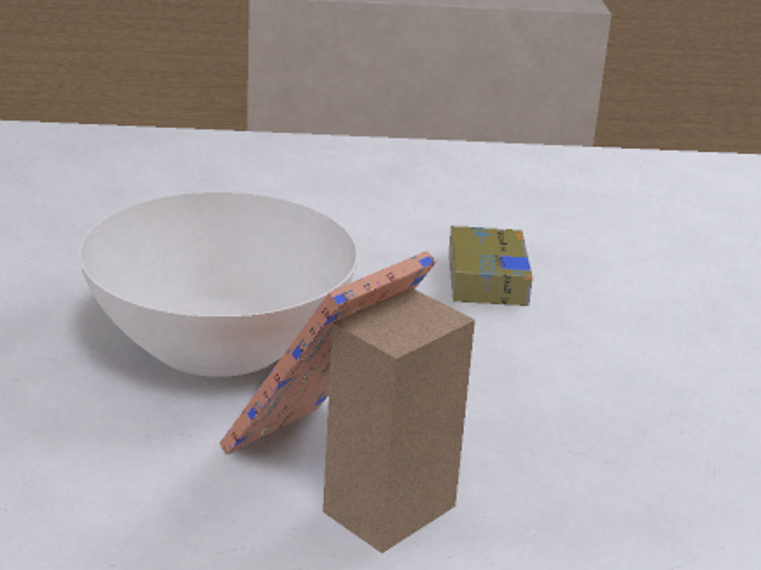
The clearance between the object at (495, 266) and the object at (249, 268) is 4 in.
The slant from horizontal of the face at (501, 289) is 90°.
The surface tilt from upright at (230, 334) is 22°.
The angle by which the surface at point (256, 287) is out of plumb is 42°.
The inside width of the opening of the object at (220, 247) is 7 in.
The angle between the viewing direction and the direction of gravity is 62°.
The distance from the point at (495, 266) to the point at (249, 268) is 7 in.
